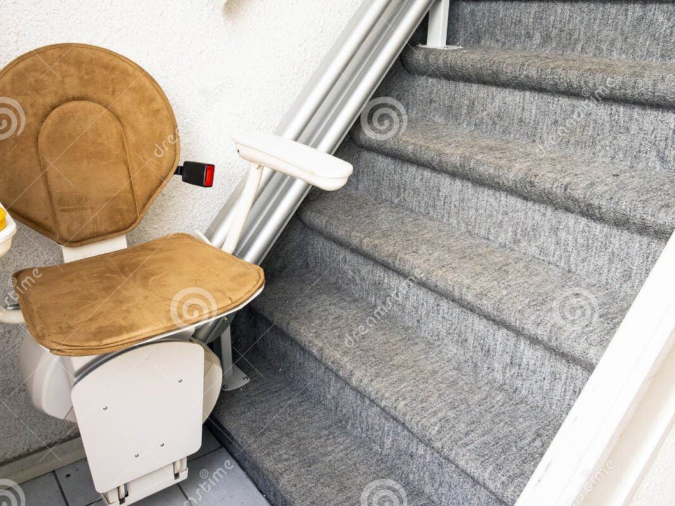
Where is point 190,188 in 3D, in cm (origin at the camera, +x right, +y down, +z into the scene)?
(-41, -18, 171)

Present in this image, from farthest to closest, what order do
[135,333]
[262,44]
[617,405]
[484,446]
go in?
[262,44]
[484,446]
[135,333]
[617,405]

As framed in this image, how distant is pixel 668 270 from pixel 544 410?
1.88 ft

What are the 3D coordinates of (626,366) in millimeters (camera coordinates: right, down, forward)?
(401, 158, 922)

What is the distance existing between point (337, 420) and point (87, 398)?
718 mm

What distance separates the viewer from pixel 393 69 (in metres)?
2.06

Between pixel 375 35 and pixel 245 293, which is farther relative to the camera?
pixel 375 35

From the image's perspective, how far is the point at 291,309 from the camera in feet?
5.93

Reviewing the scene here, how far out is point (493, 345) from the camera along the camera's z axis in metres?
1.49

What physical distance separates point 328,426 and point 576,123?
1011 millimetres

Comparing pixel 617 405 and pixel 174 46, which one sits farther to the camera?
pixel 174 46

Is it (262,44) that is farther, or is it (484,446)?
(262,44)

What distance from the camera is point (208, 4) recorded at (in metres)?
1.57

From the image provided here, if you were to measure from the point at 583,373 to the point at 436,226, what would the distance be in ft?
1.93

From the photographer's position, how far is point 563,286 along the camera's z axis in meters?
1.45

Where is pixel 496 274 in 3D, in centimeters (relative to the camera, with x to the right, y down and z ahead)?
(37, 5, 151)

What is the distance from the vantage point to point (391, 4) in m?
1.81

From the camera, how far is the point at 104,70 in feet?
4.38

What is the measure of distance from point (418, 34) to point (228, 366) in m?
1.25

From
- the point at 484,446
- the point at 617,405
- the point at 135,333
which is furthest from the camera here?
the point at 484,446

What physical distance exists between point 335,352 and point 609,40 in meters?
1.09

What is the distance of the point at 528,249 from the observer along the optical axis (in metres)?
1.59

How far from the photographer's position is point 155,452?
53.9 inches
